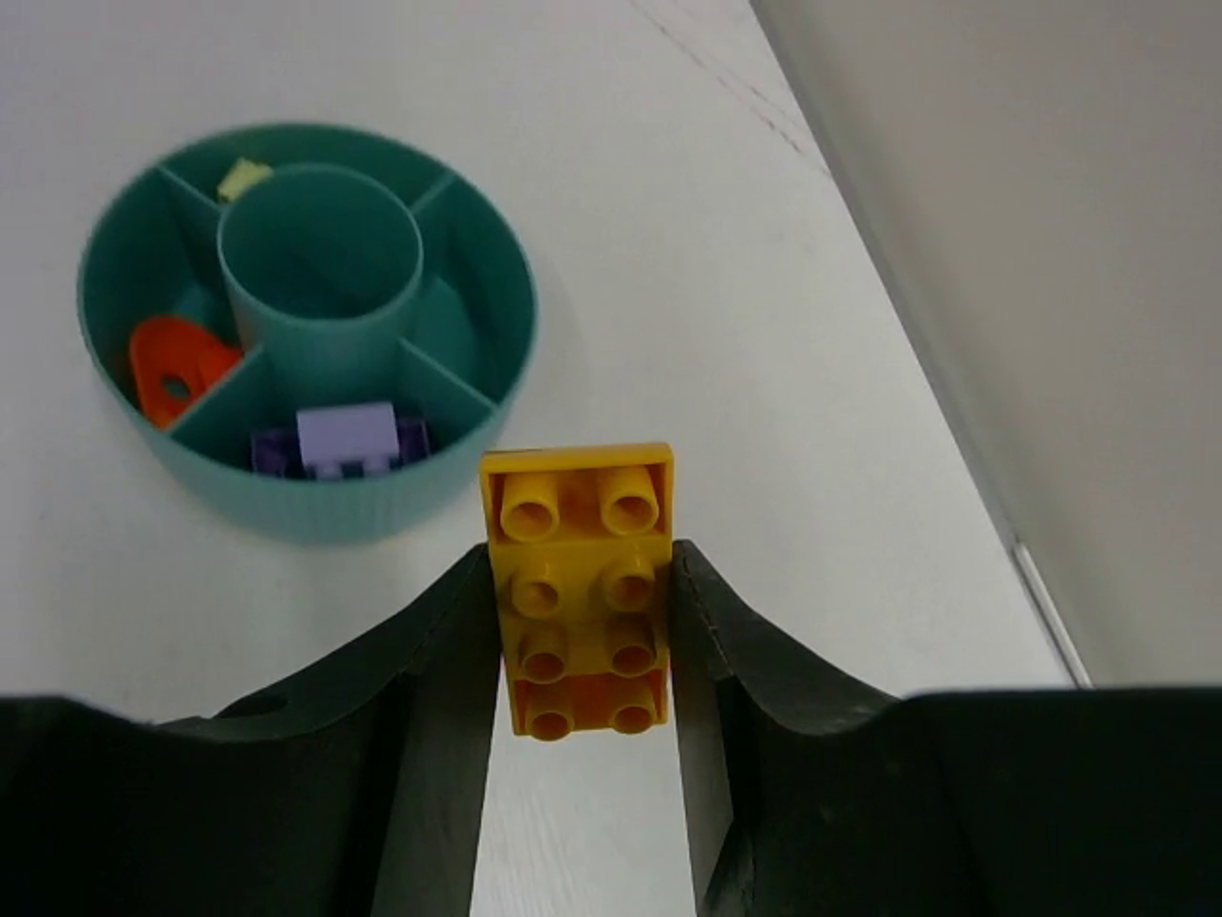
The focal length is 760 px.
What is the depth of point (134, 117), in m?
0.365
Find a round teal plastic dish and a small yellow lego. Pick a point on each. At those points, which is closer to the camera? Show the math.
Round teal plastic dish: at (363, 276), depth ≈ 29.5 cm
Small yellow lego: at (579, 516), depth ≈ 12.9 cm
Compare the depths: 12.9 < 29.5
Closer: small yellow lego
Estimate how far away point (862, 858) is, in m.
0.043
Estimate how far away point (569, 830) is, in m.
0.304
